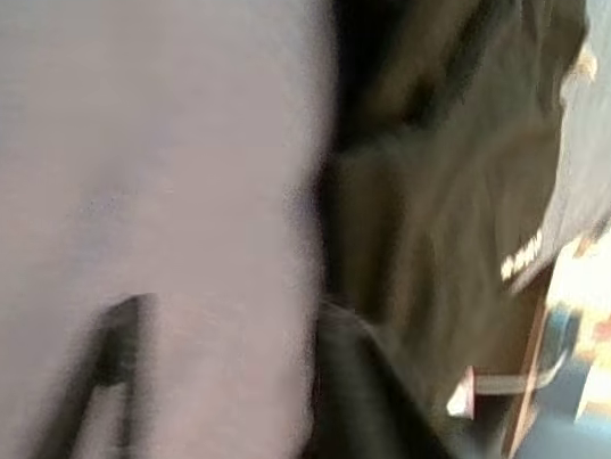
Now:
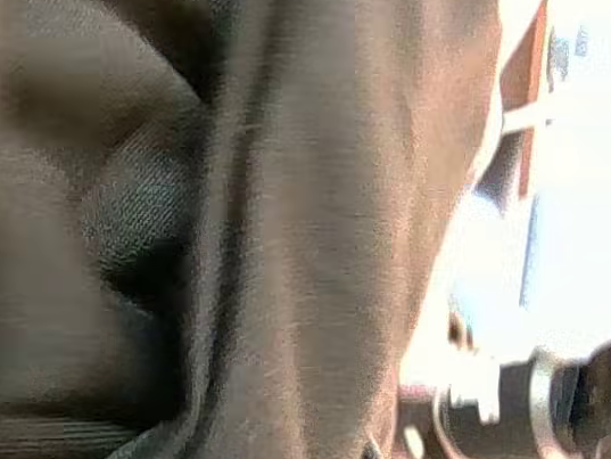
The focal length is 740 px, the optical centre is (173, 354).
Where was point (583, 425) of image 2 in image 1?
out of view
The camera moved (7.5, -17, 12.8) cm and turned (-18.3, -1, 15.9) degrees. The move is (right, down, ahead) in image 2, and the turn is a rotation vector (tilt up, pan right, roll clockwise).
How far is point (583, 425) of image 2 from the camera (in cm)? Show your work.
Same point in image 1: out of view, so can't triangulate
Estimated depth ≈ 44.2 cm
